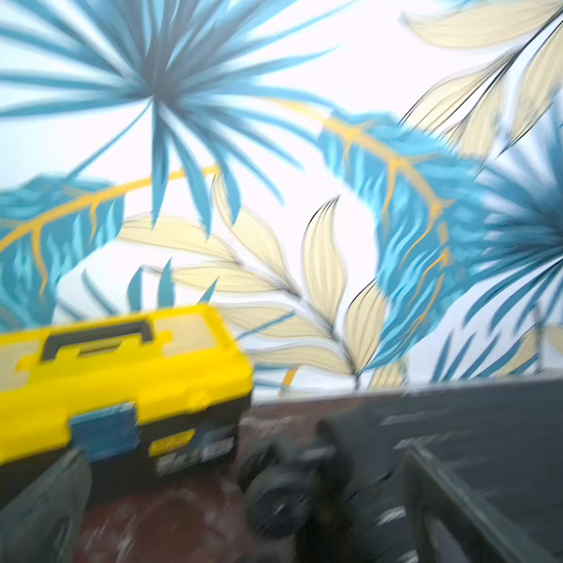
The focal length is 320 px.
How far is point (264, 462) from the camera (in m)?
0.247
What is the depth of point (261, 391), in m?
0.618
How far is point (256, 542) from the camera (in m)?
0.372
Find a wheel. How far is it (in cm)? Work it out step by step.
Location: (278, 493)
Edge pixels: (244, 502), (311, 502)
Span in pixels = 311 − 244 = 67 px
Physical span ≈ 4.8 cm
Depth = focal length × physical span ÷ span in pixels = 320 × 4.8 ÷ 67 = 22.9 cm
